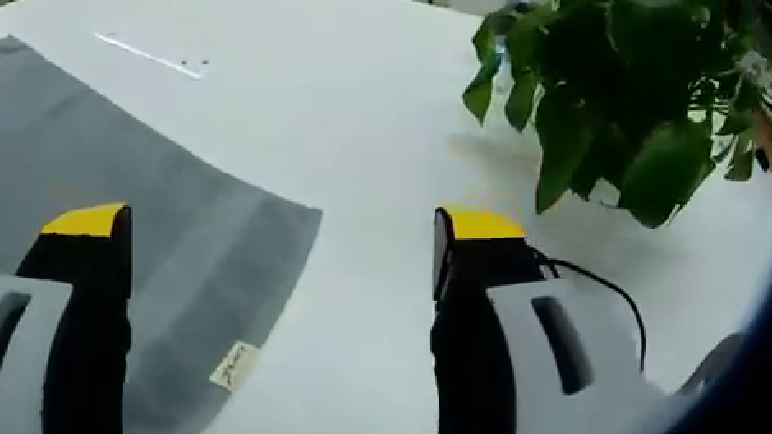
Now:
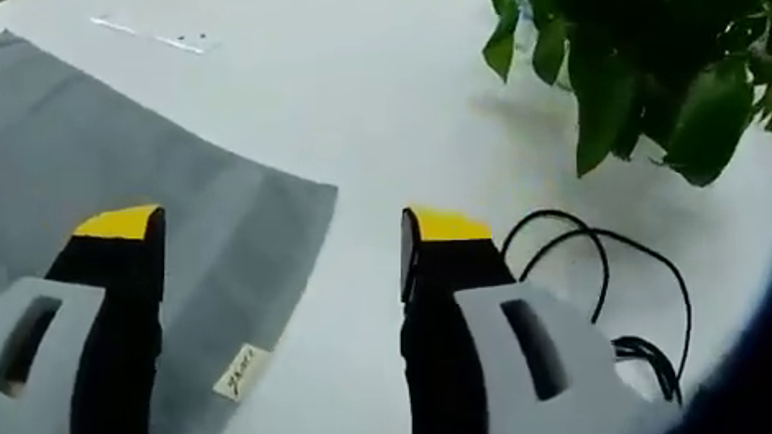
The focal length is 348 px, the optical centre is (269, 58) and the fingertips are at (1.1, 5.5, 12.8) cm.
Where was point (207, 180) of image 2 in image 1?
[208, 199]
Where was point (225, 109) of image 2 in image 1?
[225, 135]
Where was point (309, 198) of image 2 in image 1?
[298, 219]
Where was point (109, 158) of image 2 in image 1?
[116, 175]
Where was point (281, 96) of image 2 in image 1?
[276, 126]
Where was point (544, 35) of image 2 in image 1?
[519, 86]
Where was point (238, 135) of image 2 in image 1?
[237, 160]
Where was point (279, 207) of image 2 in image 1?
[271, 225]
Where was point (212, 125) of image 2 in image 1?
[213, 148]
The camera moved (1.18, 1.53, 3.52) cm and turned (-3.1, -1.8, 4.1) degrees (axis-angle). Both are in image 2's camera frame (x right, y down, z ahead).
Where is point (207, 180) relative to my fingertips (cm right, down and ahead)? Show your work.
In image 1: (208, 199)
Lens distortion: too large to triangulate
Depth by eye ≈ 27.5 cm
Right of the camera ≈ -5.2 cm
Down from the camera ≈ 10.1 cm
Offset = (right, down, depth) - fingertips = (-5.2, 10.1, 27.5) - (1.1, 5.5, 12.8) = (-6.3, 4.6, 14.7) cm
Between the fingers? no
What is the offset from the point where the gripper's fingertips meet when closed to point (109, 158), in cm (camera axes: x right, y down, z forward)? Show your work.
In image 1: (116, 175)
Lens distortion: significant, but it mostly cancels in the depth
With the camera's turn undone = (116, 175) rotated by (3.1, 1.8, -4.1) degrees = (139, 163)
Shift in x = 139 - 109 = 30 px
Pixels from centre = 139 - 269 = -130 px
Depth = (focal length · move right - pixels from centre · move ahead) / shift = (348 · 1.18 - (-130) · 3.52) / 30 = (410.64 - (-457.6)) / 30 = 868.24 / 30 = 28.9 cm
Right of the camera ≈ -14.9 cm
Down from the camera ≈ 9.3 cm
Offset = (right, down, depth) - fingertips = (-14.9, 9.3, 28.9) - (1.1, 5.5, 12.8) = (-16.0, 3.8, 16.1) cm
Between the fingers? no
